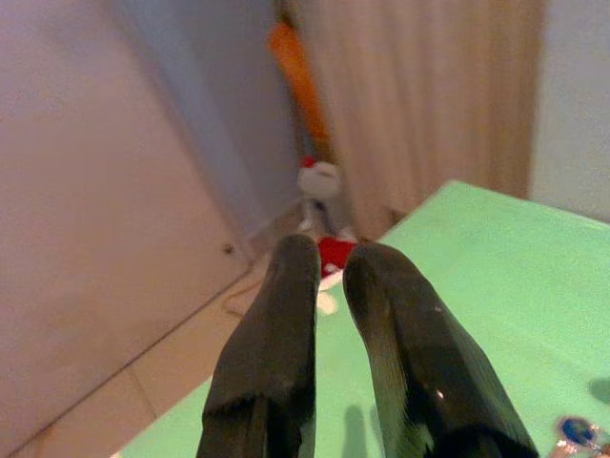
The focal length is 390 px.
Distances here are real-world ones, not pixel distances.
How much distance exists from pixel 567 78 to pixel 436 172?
0.435 meters

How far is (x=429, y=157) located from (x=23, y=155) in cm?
83.2

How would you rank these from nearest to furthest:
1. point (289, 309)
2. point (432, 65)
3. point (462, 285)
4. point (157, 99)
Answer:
point (289, 309) → point (462, 285) → point (432, 65) → point (157, 99)

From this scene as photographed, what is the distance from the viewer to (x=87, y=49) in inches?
31.89

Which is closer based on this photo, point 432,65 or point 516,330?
point 516,330

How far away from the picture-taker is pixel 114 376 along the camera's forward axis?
1.067m

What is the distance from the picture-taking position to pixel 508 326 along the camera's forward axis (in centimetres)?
32.8

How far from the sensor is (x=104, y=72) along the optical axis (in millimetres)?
834

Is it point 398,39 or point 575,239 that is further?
point 398,39

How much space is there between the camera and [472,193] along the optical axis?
474 mm

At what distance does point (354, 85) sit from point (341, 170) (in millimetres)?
268

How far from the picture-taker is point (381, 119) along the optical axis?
836mm

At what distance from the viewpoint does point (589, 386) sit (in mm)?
274

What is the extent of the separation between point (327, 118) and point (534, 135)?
583 mm

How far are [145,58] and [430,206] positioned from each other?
2.420 feet

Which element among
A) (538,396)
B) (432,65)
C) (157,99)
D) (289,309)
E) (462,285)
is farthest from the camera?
(157,99)

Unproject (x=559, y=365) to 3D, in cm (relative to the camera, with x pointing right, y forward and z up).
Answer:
(18.7, 29.1, -10.1)

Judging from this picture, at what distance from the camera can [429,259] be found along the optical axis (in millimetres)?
415

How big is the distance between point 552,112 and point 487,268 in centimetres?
18.4

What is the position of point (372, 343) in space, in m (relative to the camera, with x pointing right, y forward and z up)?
(0.013, 0.082, -0.024)

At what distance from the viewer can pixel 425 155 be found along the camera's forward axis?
811mm

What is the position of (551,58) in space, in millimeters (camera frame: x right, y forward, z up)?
(238, 382, 169)

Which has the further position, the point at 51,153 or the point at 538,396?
the point at 51,153
